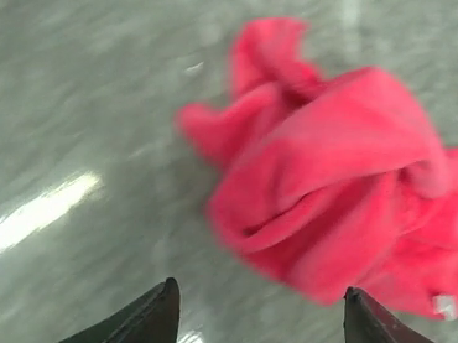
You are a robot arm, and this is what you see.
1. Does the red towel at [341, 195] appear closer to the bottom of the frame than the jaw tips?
No
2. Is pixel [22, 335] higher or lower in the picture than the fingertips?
Lower
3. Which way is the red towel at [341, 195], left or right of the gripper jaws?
Right
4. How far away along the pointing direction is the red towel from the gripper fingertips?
About 12.0 cm
